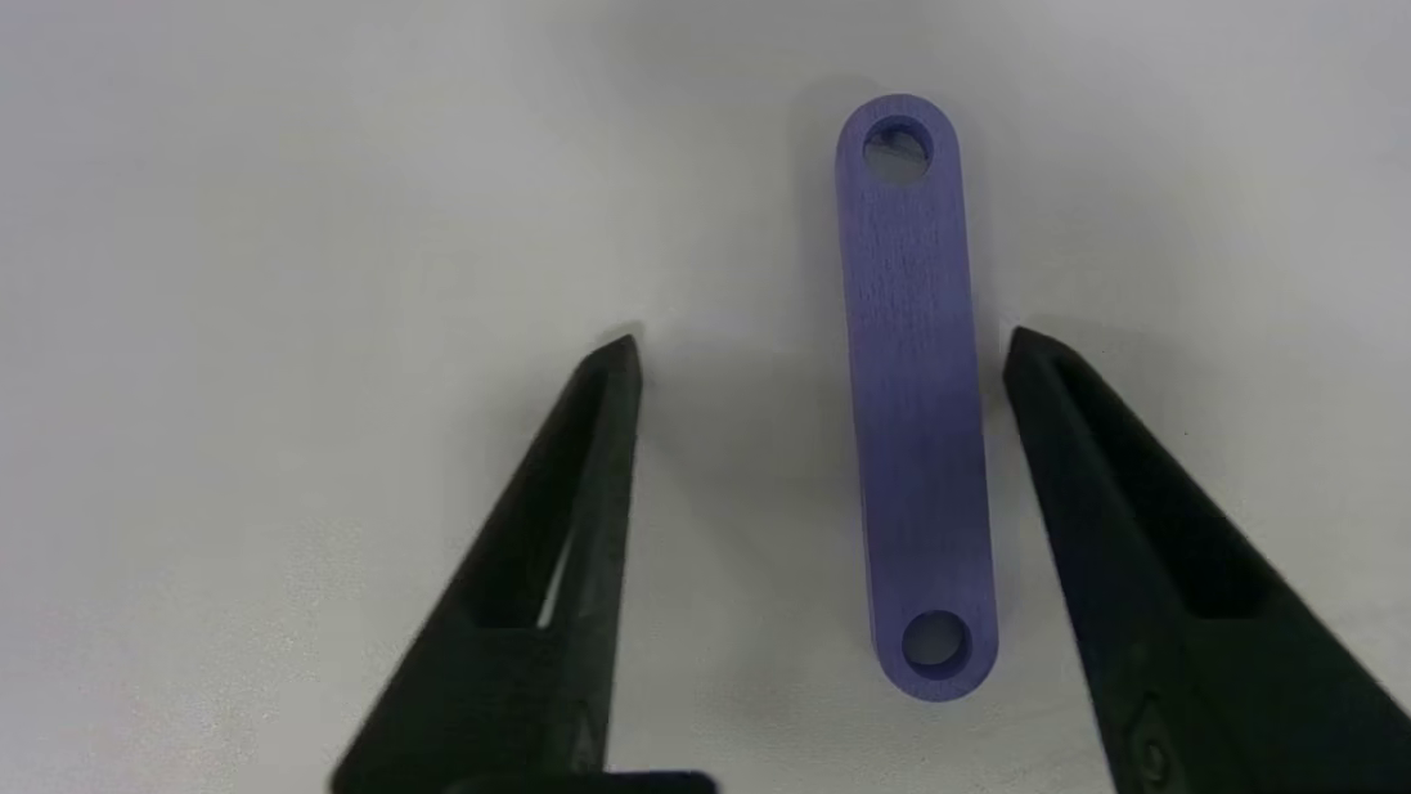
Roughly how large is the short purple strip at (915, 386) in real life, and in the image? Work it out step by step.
True size ~ 8.4 cm
Endpoints: (891, 96), (942, 701)
Size in pixels = sqrt((942 - 891)**2 + (701 - 96)**2) = 607 px
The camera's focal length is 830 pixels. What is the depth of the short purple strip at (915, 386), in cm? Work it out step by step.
Depth = focal length * true size / size in pixels = 830 * 8.4 / 607 = 11.5 cm
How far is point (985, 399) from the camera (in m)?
0.121
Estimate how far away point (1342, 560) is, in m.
0.118
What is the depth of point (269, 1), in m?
0.125
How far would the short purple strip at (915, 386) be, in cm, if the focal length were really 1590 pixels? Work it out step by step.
Depth = focal length * true size / size in pixels = 1590 * 8.4 / 607 = 22.0 cm
